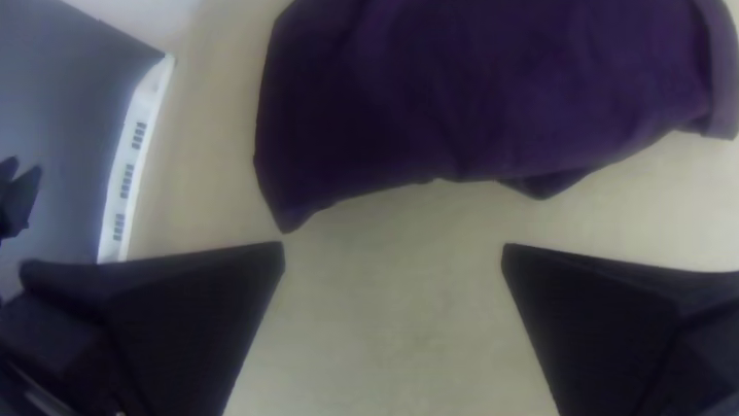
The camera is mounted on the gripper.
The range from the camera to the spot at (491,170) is 17.0 cm.
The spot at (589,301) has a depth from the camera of 6.2 cm.
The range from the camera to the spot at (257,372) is 28.7 cm.
